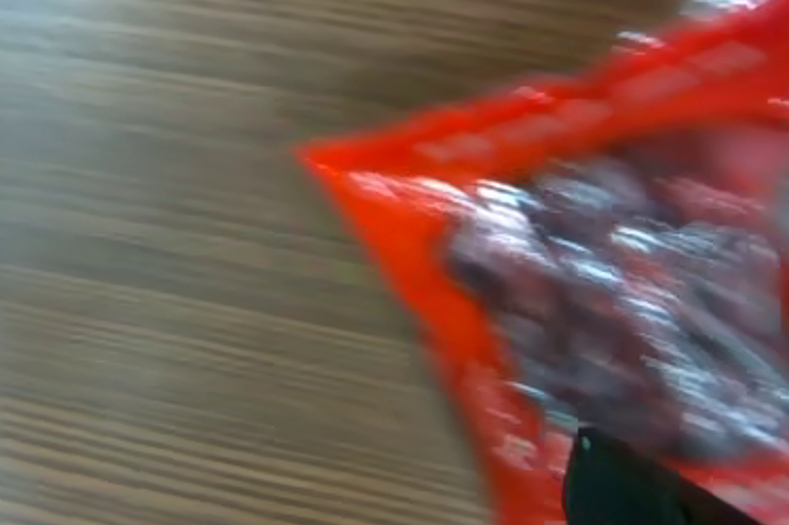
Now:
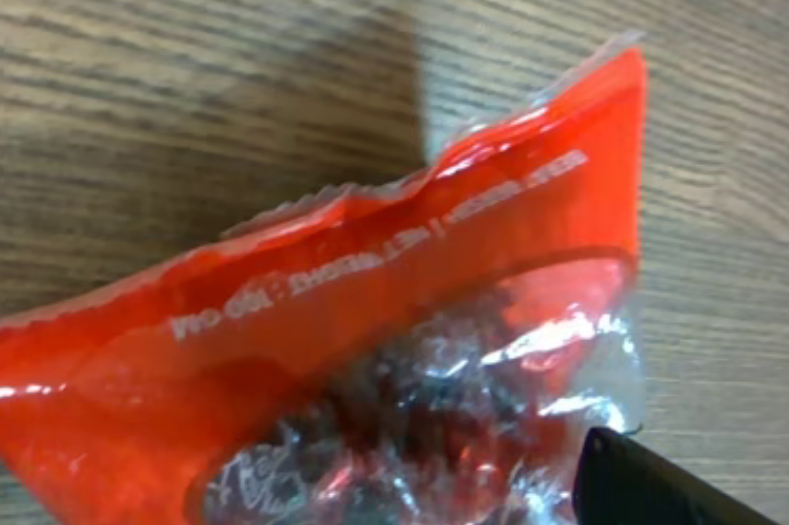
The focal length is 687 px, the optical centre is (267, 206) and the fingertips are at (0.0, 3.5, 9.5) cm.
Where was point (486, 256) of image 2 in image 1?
[659, 116]
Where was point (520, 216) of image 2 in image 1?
[693, 91]
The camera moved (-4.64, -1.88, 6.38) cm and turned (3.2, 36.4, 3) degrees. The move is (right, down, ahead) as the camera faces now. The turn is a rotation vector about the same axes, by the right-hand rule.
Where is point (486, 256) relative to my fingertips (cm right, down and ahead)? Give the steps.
In image 1: (659, 116)
Lens distortion: small
Without the rotation = (659, 116) rotated by (-3.2, -36.4, -3) degrees = (182, 158)
Parallax in x = 182 − 486 = -304 px
Pixels from centre = 182 − 267 = -85 px
Depth = (focal length × move right − pixels from centre × move ahead) / parallax = (687 × (-4.64) − (-85) × 6.38) / (-304) = (-3187.68 − (-542.3)) / (-304) = -2645.38 / (-304) = 8.7 cm
Right of the camera = (x − centre x) × depth / focal length = (486 − 267) × 8.7 / 687 = 2.8 cm
Down from the camera = (y − centre y) × depth / focal length = (256 − 206) × 8.7 / 687 = 0.6 cm
From the fingertips = (right, down, depth) − fingertips = (2.8, 0.6, 8.7) − (0.0, 3.5, 9.5) = (2.8, -2.9, -0.8) cm
Between the fingers? no
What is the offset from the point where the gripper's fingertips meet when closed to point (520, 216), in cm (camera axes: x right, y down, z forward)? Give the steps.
In image 1: (693, 91)
Lens distortion: small
Without the rotation = (693, 91) rotated by (-3.2, -36.4, -3) degrees = (206, 137)
Parallax in x = 206 − 520 = -314 px
Pixels from centre = 206 − 267 = -61 px
Depth = (focal length × move right − pixels from centre × move ahead) / parallax = (687 × (-4.64) − (-61) × 6.38) / (-314) = (-3187.68 − (-389.18)) / (-314) = -2798.5 / (-314) = 8.9 cm
Right of the camera = (x − centre x) × depth / focal length = (520 − 267) × 8.9 / 687 = 3.3 cm
Down from the camera = (y − centre y) × depth / focal length = (216 − 206) × 8.9 / 687 = 0.1 cm
From the fingertips = (right, down, depth) − fingertips = (3.3, 0.1, 8.9) − (0.0, 3.5, 9.5) = (3.3, -3.4, -0.6) cm
Between the fingers? no
